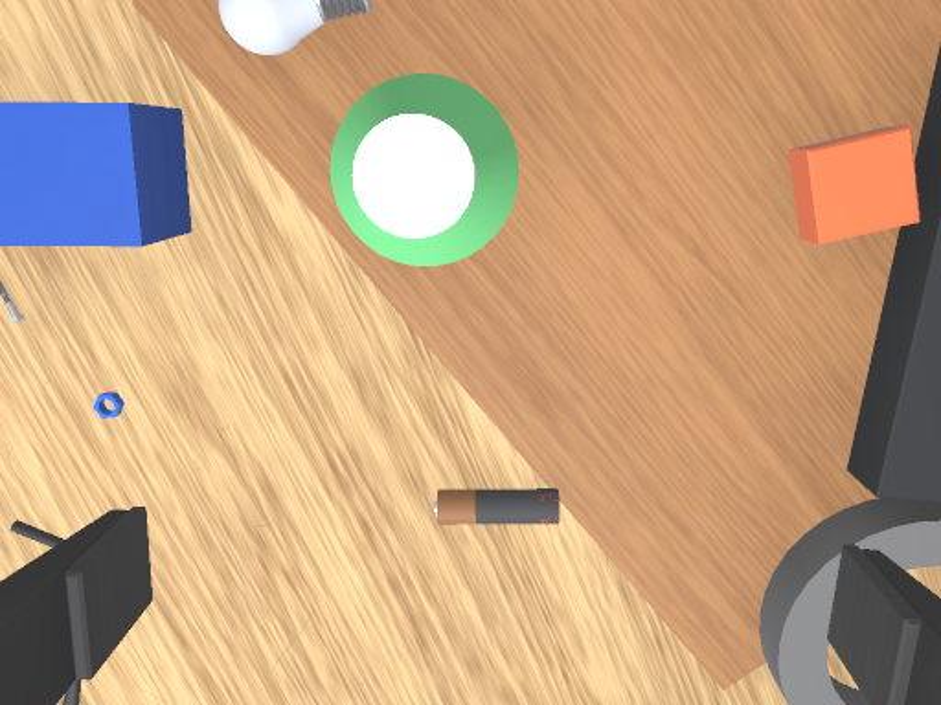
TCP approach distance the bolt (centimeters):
19
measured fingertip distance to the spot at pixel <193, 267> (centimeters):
23
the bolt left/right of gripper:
left
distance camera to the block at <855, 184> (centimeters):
29
